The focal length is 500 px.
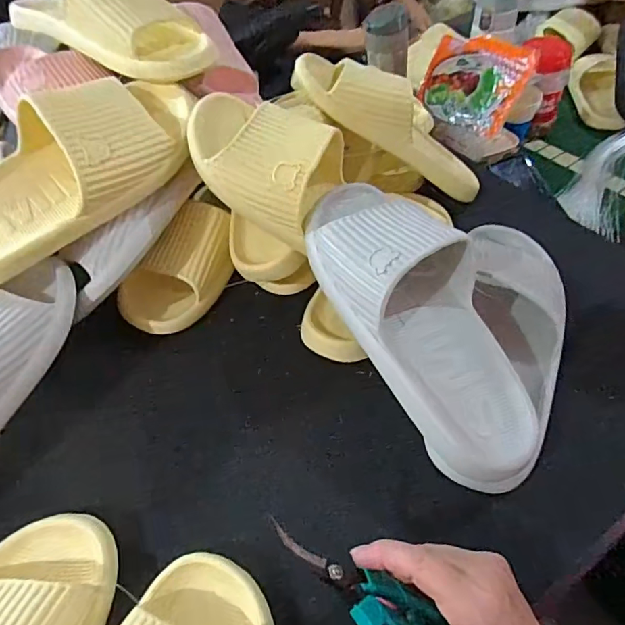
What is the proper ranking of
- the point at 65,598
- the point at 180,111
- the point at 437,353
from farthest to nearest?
the point at 180,111 → the point at 437,353 → the point at 65,598

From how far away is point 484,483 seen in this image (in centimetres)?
35.4

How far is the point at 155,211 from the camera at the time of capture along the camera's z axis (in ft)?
1.573

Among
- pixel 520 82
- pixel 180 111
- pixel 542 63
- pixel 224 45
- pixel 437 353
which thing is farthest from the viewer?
pixel 542 63

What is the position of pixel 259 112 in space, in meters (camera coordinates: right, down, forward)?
(-0.047, -0.177, 0.453)

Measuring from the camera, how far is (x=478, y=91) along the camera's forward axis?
2.487 ft

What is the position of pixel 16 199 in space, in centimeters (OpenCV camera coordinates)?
(-25.2, -9.6, 44.0)

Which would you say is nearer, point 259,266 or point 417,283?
point 417,283

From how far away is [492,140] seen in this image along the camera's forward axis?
0.746m

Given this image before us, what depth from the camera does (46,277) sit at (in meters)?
0.458

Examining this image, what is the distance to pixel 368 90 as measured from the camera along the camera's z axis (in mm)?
517

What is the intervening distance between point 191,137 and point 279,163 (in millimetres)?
84

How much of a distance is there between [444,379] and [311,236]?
164mm

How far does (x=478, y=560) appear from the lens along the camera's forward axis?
297mm

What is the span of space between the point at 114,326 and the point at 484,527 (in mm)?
837

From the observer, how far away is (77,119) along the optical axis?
415 mm

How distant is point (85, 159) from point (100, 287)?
0.357 ft

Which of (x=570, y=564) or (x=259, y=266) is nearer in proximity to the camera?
(x=259, y=266)

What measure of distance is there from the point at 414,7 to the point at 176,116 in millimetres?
999

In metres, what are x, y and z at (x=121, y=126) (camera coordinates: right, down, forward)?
(-0.160, -0.156, 0.432)

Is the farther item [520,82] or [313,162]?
[520,82]

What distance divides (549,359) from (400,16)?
574 mm

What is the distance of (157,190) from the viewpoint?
47.6 cm
